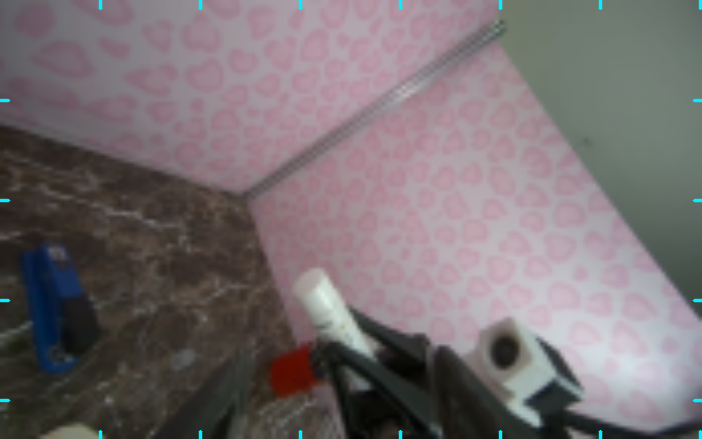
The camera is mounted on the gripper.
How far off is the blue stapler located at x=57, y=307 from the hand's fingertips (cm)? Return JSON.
{"estimate_cm": 40.7}
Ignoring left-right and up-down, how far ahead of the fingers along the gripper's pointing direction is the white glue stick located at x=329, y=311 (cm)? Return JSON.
{"estimate_cm": 5.0}
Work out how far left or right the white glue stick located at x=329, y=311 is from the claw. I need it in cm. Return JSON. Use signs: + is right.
{"right_cm": -0.6}
